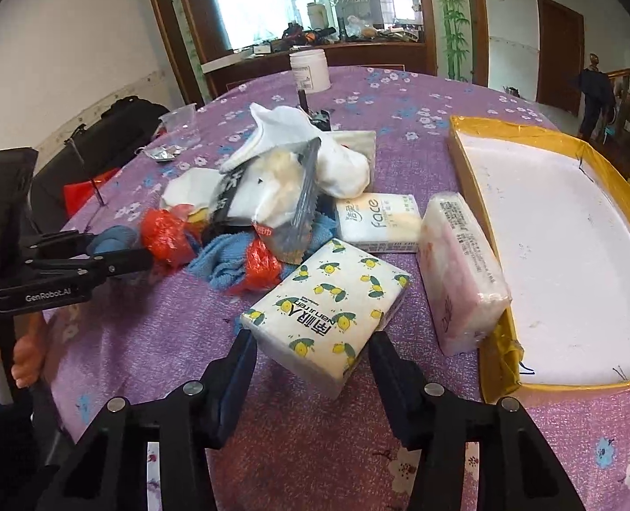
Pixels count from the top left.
Camera distance of the surface at (245,423) (m)? A rough figure will do. Reply in plain English. The camera sees the surface at (245,423) at a depth of 0.12 metres.
The surface at (219,444) to the surface at (494,90), how far (m)? A rough figure will do. Reply in plain English. The distance separating the surface at (219,444) and the surface at (494,90) is roughly 0.83 metres.
Which is farther from the spot the photo was taken from, the surface at (313,187) or the surface at (362,209)? Reply in plain English. In this photo, of the surface at (313,187) and the surface at (362,209), the more distant one is the surface at (362,209).
Which has the lower depth value, the surface at (102,334) or the surface at (494,90)? Reply in plain English. Between the surface at (102,334) and the surface at (494,90), the one closer to the camera is the surface at (102,334).
how far between the surface at (102,334) and the surface at (370,82)
Report lengths in m. A rough figure will do. Reply in plain English. From the surface at (102,334) to the surface at (370,82) it is 0.72 metres.
Is the surface at (370,82) less than 0.4 metres out from the lens? (yes/no) no
